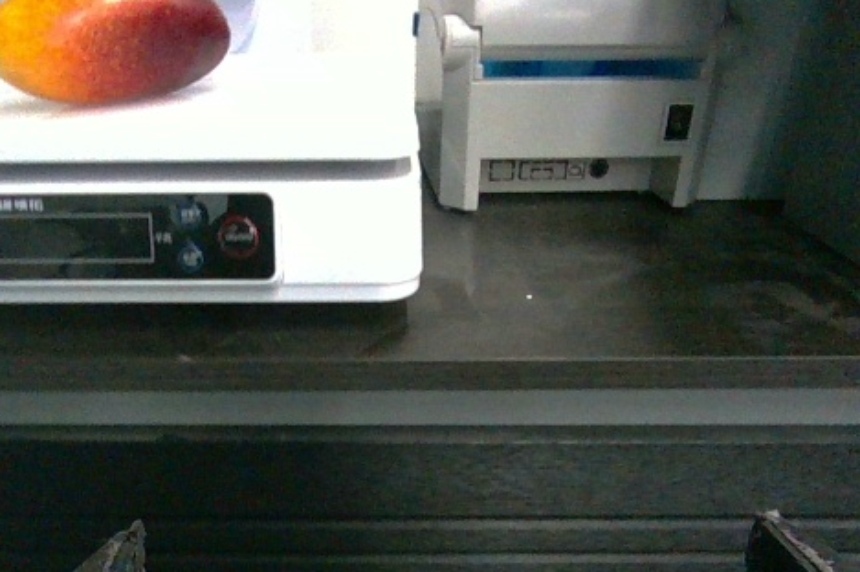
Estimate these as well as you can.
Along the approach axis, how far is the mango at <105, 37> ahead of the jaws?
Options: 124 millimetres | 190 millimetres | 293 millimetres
293 millimetres
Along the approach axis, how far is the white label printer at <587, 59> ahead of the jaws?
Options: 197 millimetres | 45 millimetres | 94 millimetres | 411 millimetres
411 millimetres
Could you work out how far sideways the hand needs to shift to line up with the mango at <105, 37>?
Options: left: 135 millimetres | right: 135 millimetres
left: 135 millimetres
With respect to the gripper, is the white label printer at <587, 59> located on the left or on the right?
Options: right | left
right
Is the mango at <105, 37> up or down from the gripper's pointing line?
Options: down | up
up
